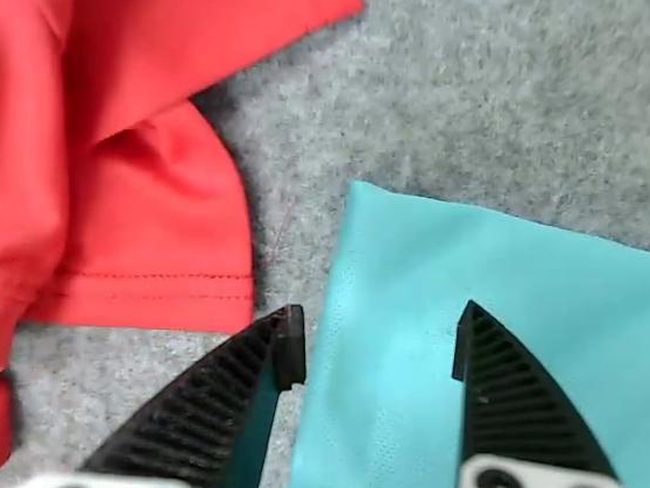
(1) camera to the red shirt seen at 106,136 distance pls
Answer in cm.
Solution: 13.3
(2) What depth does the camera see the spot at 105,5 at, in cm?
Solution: 12.5
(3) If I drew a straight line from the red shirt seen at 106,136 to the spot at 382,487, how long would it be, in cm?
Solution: 13.9
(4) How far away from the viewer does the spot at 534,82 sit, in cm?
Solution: 14.8
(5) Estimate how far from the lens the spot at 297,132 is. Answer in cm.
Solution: 15.1
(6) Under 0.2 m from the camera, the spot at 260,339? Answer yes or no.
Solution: Yes.
